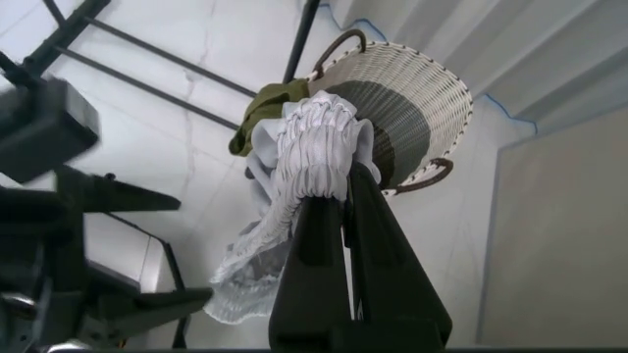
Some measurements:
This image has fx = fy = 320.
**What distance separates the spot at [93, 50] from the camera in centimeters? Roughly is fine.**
104

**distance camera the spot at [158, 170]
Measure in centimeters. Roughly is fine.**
97

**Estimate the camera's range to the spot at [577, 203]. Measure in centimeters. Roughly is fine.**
96

